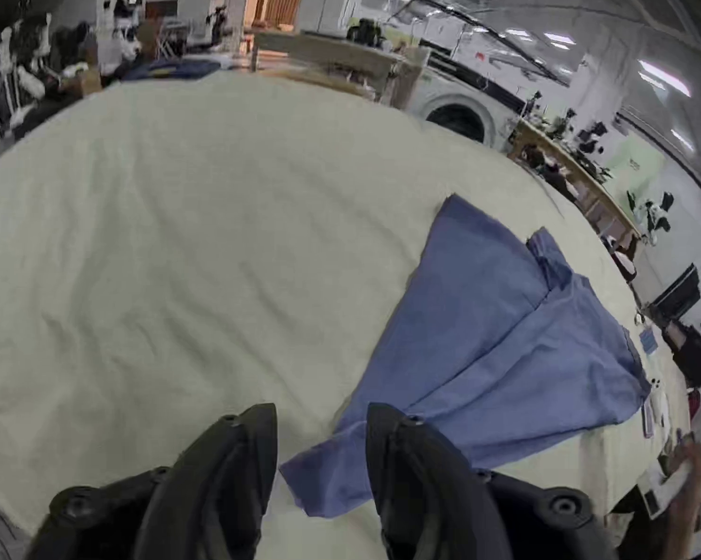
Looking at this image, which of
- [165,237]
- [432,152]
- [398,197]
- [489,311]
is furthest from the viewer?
[432,152]

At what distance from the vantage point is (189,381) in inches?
5.73

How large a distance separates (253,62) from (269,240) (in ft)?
5.316

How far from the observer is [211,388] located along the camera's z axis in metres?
0.148

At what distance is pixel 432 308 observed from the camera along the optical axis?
0.828 ft

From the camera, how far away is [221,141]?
330 millimetres

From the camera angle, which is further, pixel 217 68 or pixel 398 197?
pixel 217 68

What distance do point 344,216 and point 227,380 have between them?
0.699ft

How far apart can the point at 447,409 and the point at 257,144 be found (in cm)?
40.5

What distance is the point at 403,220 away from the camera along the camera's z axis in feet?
1.095

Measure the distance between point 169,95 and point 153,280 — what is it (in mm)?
551

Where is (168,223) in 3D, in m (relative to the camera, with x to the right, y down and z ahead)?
(-0.173, -0.057, 0.213)

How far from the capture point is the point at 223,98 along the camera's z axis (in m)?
0.456

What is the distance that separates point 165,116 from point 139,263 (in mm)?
365

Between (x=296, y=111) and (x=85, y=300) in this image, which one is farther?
(x=296, y=111)

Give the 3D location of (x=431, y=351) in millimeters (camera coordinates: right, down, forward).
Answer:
(72, 62, 223)

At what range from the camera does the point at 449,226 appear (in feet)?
1.108

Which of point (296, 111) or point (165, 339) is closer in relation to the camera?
point (165, 339)

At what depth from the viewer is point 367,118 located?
593 millimetres

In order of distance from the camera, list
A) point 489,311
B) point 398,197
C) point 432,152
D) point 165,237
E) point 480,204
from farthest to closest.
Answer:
1. point 432,152
2. point 480,204
3. point 398,197
4. point 489,311
5. point 165,237

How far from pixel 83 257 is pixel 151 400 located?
0.509 feet

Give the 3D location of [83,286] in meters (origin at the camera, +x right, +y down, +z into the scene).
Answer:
(-0.219, 0.003, 0.146)

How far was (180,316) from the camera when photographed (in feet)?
0.552
